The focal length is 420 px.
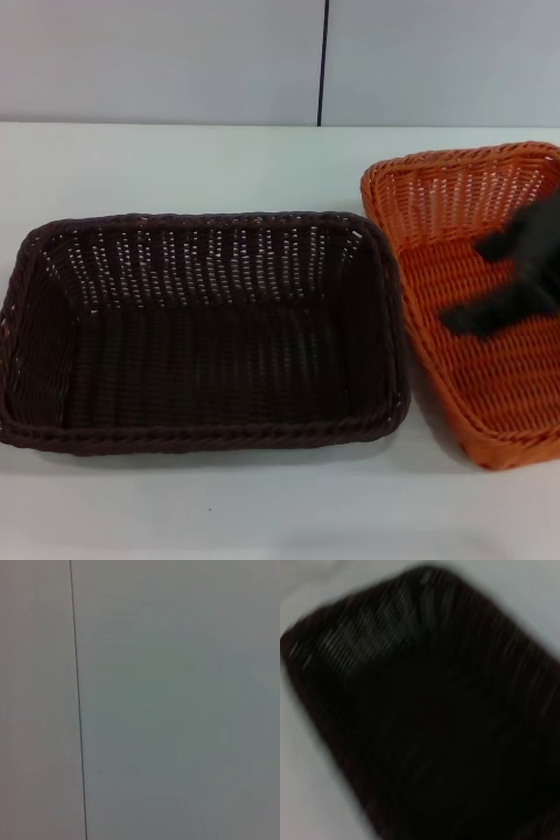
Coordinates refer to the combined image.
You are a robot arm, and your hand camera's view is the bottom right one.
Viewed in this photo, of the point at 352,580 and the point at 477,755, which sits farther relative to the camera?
the point at 352,580

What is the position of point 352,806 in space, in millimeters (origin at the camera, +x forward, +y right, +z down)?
(397, -62, 99)

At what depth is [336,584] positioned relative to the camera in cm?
57.9

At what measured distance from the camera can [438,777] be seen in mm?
402

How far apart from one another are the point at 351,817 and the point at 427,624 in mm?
226

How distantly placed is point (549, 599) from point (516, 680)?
0.175 metres

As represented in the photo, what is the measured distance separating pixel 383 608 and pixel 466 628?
9.0 cm

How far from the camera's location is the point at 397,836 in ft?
0.977

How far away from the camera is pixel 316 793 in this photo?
0.410m

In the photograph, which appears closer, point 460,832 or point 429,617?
point 460,832

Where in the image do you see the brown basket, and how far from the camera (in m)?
(448, 726), 0.433 m

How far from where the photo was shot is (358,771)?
33.0 cm

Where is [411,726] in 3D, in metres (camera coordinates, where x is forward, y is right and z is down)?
(0.437, -0.009, 0.027)

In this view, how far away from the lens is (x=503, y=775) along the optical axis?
15.57 inches

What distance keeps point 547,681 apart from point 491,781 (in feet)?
0.349

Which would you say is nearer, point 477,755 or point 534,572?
point 477,755

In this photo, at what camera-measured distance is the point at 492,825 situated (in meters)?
0.370

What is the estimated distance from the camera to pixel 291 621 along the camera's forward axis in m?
0.547
